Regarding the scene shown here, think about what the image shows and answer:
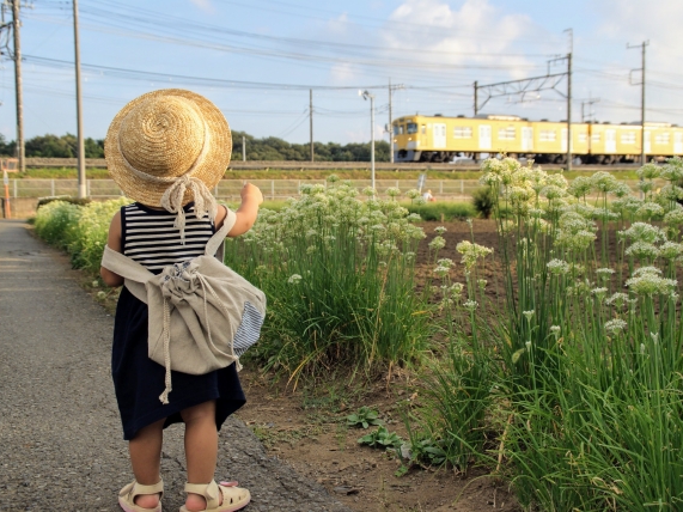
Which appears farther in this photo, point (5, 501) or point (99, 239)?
point (99, 239)

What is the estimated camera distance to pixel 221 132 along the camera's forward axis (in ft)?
10.6

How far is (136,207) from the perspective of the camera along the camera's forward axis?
9.81 feet

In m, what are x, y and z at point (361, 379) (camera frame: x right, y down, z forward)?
(0.13, 0.78, 4.71)

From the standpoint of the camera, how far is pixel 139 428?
2824mm

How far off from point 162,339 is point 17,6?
37869 millimetres

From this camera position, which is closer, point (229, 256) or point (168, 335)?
point (168, 335)

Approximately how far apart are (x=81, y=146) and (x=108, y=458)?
23.6m

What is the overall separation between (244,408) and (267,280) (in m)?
1.49

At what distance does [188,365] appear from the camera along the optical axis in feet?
9.23

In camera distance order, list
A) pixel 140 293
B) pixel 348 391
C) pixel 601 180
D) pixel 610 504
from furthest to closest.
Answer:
1. pixel 348 391
2. pixel 601 180
3. pixel 140 293
4. pixel 610 504

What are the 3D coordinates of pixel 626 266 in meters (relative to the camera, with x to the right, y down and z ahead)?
(3.42, 0.12, 8.96)

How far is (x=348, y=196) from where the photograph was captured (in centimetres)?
526

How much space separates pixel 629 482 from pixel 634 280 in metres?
0.72

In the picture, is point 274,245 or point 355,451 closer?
point 355,451

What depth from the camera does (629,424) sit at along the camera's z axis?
7.99ft

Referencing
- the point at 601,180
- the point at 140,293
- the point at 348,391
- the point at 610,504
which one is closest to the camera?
the point at 610,504

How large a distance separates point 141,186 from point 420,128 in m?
44.7

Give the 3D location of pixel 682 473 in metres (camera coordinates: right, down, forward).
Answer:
(1.02, 0.65, 2.23)

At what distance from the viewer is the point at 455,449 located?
333 cm

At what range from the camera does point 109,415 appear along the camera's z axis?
423cm

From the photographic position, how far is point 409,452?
3507 mm

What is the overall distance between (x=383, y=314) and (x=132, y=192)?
214cm
